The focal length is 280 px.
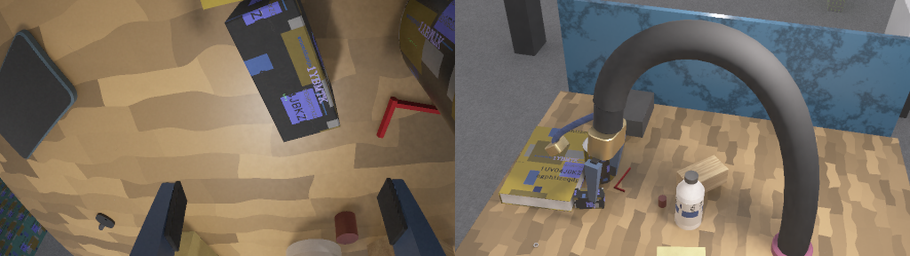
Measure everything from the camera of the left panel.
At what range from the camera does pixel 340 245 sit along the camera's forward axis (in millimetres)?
270

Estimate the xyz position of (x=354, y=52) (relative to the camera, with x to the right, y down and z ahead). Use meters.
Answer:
(0.071, -0.043, 0.146)

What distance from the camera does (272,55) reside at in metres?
0.116

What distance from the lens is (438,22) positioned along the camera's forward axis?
87 mm

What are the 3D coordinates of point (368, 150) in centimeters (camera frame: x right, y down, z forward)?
(10.1, 1.7, 18.6)

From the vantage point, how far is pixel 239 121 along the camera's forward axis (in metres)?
0.193

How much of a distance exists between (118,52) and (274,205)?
0.177m

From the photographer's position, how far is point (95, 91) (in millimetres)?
201

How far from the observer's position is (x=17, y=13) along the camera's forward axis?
17.1 cm

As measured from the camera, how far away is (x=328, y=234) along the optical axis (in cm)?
26.0

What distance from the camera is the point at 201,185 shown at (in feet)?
0.798

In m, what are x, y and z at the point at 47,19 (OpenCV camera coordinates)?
(-0.135, -0.078, 0.170)

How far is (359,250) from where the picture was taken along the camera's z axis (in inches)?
10.75
